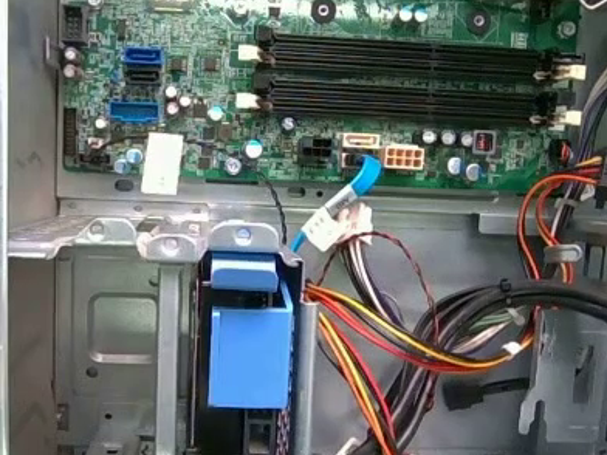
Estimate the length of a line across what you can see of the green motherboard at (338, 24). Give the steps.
Actual size ~ 24.5 cm
Opposite edges: (63, 16), (575, 32)
Size in the image = sqrt((575 - 63)**2 + (32 - 16)**2) = 512 px
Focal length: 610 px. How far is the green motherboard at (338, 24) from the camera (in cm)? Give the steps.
Depth = focal length * actual size / size in the image = 610 * 24.5 / 512 = 29.2 cm
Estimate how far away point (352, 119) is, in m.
0.295
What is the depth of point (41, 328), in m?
0.278
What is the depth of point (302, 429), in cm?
17.3
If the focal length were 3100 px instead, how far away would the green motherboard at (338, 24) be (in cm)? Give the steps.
Depth = focal length * actual size / size in the image = 3100 * 24.5 / 512 = 148.3 cm
